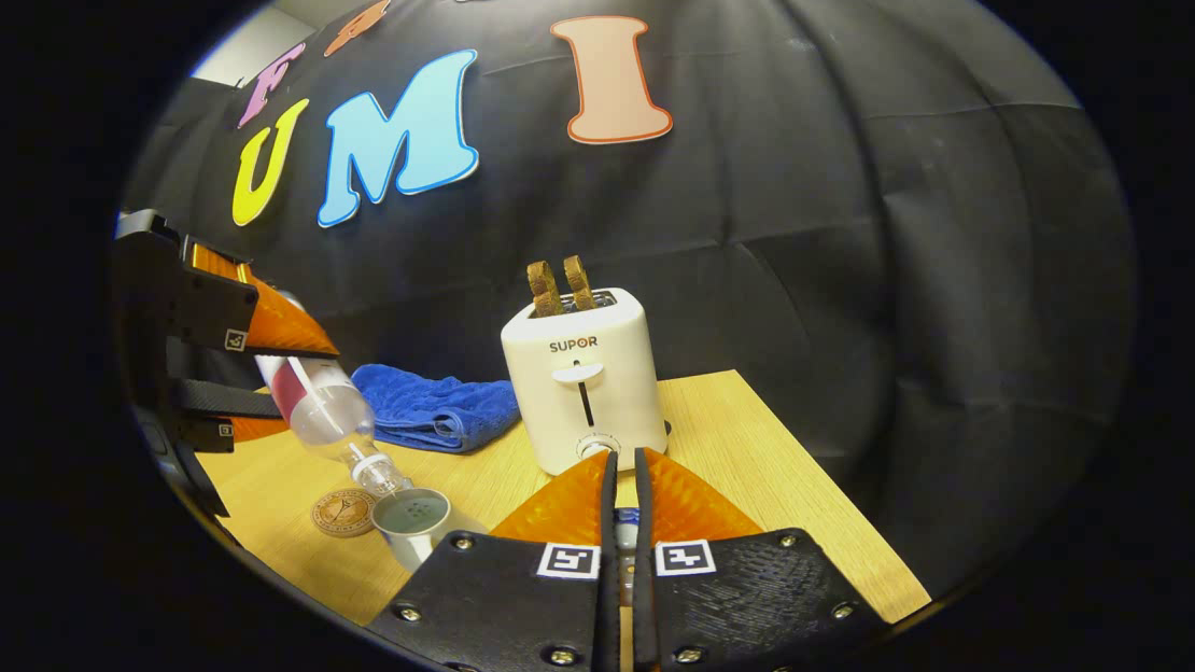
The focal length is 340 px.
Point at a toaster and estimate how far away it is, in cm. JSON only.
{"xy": [579, 353], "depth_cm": 24.4}
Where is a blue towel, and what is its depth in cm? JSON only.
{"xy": [445, 415], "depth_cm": 32.9}
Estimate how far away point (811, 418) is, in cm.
42.9
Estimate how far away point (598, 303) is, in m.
0.336
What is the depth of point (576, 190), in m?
0.455
